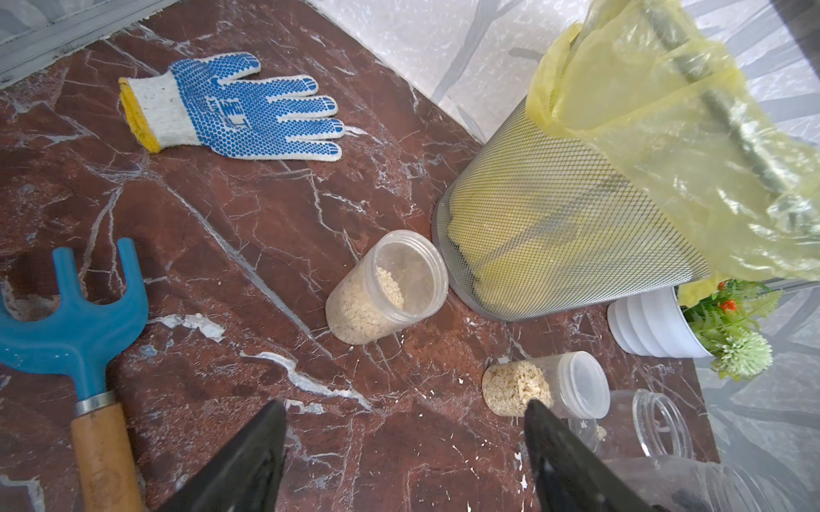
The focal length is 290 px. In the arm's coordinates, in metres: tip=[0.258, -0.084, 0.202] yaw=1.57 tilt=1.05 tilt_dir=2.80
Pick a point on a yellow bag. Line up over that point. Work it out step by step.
Yellow bag: pixel (666, 110)
Going straight down, the gripper lands at: (294, 417)
Gap right in the picture ≈ 0.120 m
Gap up in the picture ≈ 0.137 m
Picture right, in the arm's axes = (cos(yaw), sin(yaw)) = (cos(1.57), sin(1.57)) = (0.001, 1.000)
Picture up, in the arm's axes = (-sin(yaw), cos(yaw)) = (-1.000, 0.001)
Move = gap right * picture right + gap up * picture up = 0.120 * (0.001, 1.000) + 0.137 * (-1.000, 0.001) = (-0.137, 0.120) m
Target = tip + move = (0.258, -0.084) + (-0.137, 0.120) = (0.121, 0.036) m
Length of the move = sqrt((-0.137)^2 + 0.120^2) = 0.182 m
Lined up already (within 0.02 m)? 0.182 >= 0.02, so no
